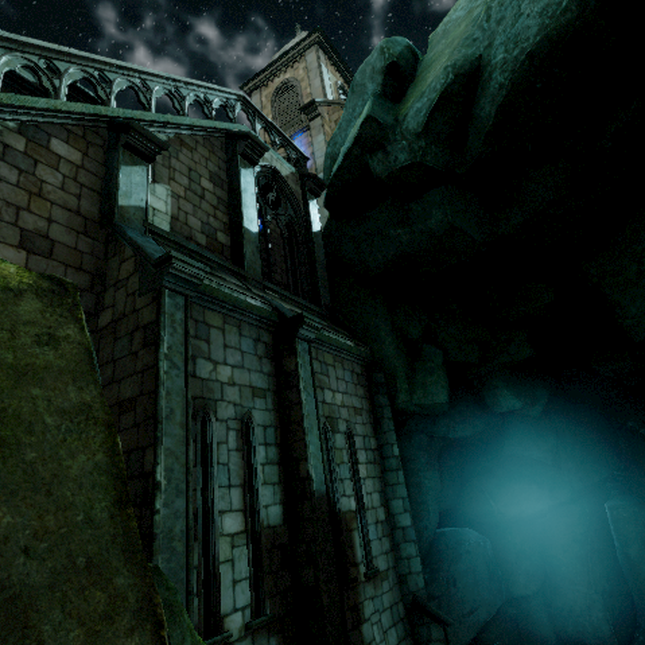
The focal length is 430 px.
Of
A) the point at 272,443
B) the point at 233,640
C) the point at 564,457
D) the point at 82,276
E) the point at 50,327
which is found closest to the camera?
the point at 50,327

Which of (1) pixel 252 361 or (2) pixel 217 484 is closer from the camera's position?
(2) pixel 217 484

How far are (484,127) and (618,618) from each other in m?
17.0

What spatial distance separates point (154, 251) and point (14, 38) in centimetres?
420

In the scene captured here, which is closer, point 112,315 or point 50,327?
point 50,327

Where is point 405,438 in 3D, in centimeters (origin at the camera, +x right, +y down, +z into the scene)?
(242, 333, 1234)

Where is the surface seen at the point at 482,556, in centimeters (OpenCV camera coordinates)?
(578, 842, 1535)

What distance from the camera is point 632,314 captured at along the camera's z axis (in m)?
10.1

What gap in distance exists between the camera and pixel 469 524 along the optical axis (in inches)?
669

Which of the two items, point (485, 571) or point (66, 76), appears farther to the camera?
point (485, 571)

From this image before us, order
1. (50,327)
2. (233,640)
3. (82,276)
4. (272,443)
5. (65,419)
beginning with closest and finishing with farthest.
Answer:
(65,419) < (50,327) < (233,640) < (82,276) < (272,443)

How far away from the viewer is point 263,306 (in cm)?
867

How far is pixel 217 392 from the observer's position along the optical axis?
719 cm

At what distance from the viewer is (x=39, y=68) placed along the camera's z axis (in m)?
7.49

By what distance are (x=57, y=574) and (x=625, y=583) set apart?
19.6 metres

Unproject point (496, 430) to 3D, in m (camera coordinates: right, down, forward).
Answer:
(6.21, 3.83, 15.15)

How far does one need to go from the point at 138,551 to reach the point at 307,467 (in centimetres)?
618

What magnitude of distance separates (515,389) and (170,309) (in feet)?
33.5

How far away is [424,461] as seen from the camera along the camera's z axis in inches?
485

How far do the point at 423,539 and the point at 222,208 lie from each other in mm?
10219

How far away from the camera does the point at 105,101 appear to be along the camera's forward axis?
335 inches

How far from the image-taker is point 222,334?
7.76 m

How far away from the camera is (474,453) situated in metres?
15.7
